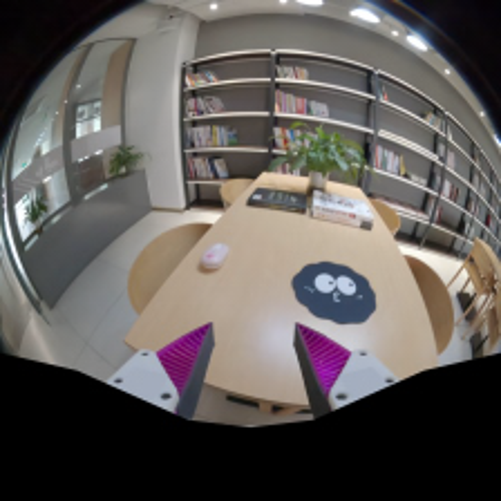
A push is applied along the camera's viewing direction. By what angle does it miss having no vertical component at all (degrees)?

36

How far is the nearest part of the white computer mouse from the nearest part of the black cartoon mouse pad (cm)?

18.4

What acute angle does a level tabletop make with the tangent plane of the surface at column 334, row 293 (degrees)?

0

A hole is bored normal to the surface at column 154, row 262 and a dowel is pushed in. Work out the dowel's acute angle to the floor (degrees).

31

